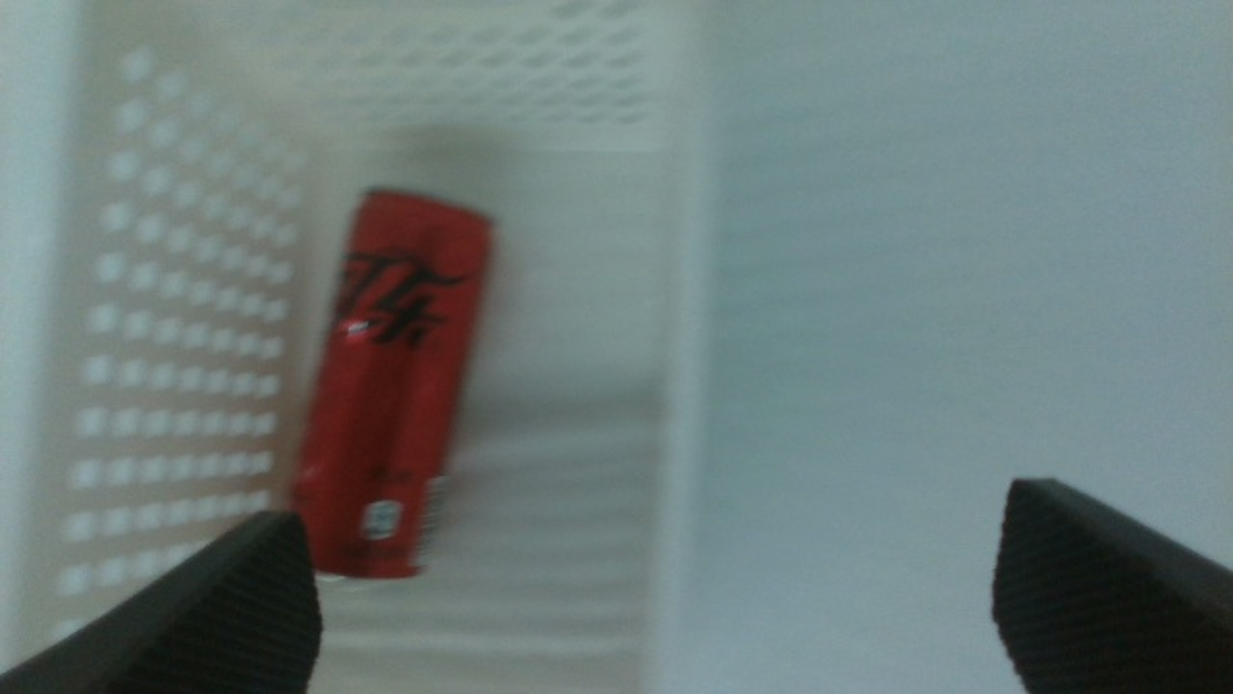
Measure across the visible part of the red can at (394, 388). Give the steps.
True size ≈ 4.9 cm
Edges: (320, 372), (457, 402)
Size in the image = √((457 − 320)² + (402 − 372)²) = 140 px
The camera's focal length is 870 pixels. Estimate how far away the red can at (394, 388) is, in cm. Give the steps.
Depth = focal length × true size / size in the image = 870 × 4.9 / 140 = 30.4 cm
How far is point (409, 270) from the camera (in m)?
0.316
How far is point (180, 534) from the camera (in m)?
0.299
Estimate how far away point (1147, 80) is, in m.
0.368
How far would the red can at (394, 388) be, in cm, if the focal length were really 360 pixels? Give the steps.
Depth = focal length × true size / size in the image = 360 × 4.9 / 140 = 12.6 cm
